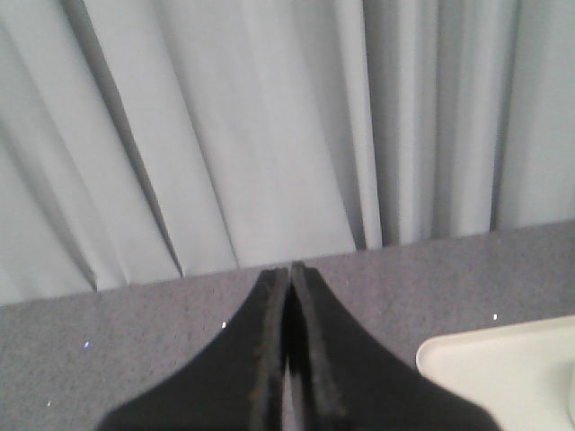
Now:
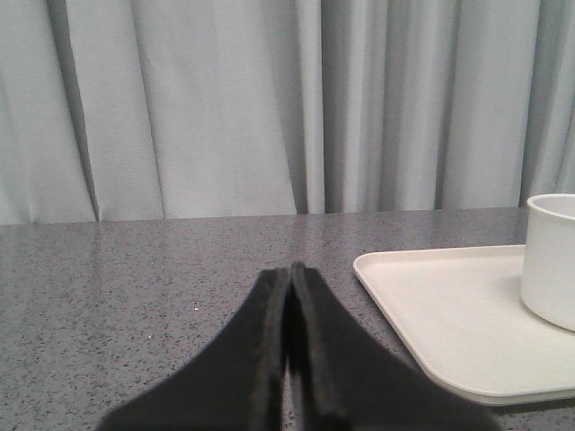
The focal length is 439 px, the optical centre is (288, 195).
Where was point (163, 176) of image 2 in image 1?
[231, 232]
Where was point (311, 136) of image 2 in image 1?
[364, 182]
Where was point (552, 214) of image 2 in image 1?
out of view
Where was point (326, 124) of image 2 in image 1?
[378, 163]
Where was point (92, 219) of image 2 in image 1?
[177, 277]
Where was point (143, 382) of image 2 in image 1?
out of view
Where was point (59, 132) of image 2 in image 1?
[137, 215]
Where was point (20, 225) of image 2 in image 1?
[118, 289]
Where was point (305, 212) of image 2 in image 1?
[363, 247]
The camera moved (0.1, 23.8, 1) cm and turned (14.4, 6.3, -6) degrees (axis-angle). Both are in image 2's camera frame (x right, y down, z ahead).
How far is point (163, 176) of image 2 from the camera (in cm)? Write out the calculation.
Same point in image 1: (231, 232)
Lens distortion: small
Without the rotation = (231, 232) rotated by (-14.4, -6.3, 6) degrees = (166, 341)
Disparity in y = 341 - 176 = 165 px
Pixels from centre = 341 - 195 = 146 px
Depth = (focal length · move down - pixels from centre · move ahead) / disparity = (439 · 23.8 - 146 · 1) / 165 = (10448.2 - 146) / 165 = 10302.2 / 165 = 62.4 cm
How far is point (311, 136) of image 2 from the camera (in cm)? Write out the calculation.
Same point in image 1: (364, 182)
Lens distortion: small
Without the rotation = (364, 182) rotated by (-14.4, -6.3, 6) degrees = (311, 299)
Disparity in y = 299 - 136 = 163 px
Pixels from centre = 299 - 195 = 104 px
Depth = (focal length · move down - pixels from centre · move ahead) / disparity = (439 · 23.8 - 104 · 1) / 163 = (10448.2 - 104) / 163 = 10344.2 / 163 = 63.5 cm
